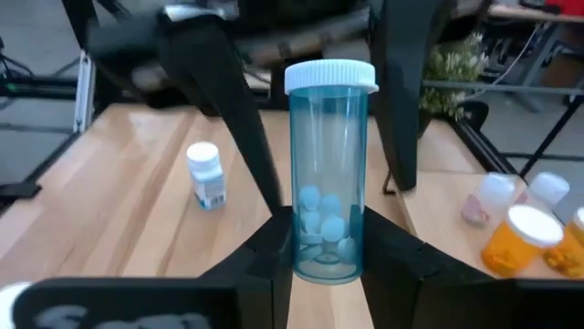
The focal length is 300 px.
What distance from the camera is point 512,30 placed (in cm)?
245.1

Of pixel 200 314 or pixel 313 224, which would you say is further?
pixel 313 224

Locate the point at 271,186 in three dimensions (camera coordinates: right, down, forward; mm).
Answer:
(-9, 9, 118)

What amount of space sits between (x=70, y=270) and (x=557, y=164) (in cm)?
258.5

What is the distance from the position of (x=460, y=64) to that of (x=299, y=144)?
454 mm

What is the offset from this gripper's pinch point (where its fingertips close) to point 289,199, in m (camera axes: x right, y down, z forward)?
(-0.016, 0.031, 0.324)

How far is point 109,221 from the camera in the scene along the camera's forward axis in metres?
0.38

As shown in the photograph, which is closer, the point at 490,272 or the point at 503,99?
the point at 490,272

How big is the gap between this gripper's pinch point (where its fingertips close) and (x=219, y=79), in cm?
6.7

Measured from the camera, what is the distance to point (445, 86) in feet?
1.49

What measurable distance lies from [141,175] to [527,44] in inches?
128.52

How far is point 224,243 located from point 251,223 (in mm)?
45

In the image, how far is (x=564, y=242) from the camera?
304 millimetres

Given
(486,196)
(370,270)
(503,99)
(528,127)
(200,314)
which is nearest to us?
(200,314)

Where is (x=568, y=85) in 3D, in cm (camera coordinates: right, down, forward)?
(245.7, -71.3, 261.0)

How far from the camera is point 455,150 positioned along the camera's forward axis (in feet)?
1.84

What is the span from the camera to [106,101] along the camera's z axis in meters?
0.60

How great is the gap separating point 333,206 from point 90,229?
398mm

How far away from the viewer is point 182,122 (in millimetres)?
575

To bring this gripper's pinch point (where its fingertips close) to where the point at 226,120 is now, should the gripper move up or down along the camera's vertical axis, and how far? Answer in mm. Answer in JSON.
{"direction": "up", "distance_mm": 37}

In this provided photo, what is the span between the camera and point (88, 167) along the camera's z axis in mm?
459

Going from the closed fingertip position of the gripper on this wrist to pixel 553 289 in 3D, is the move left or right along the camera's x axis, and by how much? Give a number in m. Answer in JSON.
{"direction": "right", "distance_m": 0.020}

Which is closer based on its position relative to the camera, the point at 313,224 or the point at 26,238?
the point at 313,224

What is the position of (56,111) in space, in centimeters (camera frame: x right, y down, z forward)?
(-47.4, -10.9, 58.4)

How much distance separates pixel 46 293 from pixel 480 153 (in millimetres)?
622

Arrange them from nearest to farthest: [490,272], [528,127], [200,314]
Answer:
[200,314] → [490,272] → [528,127]

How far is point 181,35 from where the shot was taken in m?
0.12
